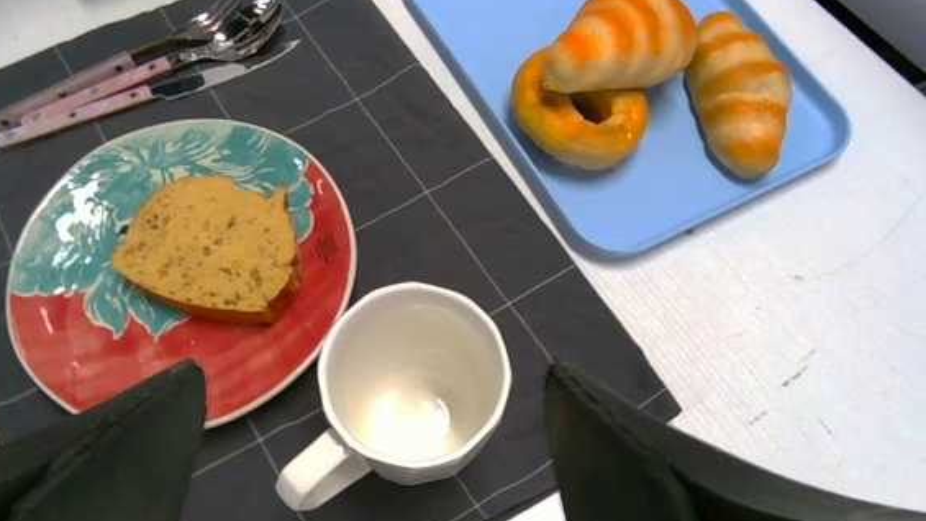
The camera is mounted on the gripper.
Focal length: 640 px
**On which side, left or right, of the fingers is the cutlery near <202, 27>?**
left

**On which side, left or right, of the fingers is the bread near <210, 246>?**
left

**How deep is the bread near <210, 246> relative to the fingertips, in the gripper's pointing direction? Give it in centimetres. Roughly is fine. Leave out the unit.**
19

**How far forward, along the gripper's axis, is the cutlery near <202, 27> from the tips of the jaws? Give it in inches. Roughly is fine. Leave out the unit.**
15

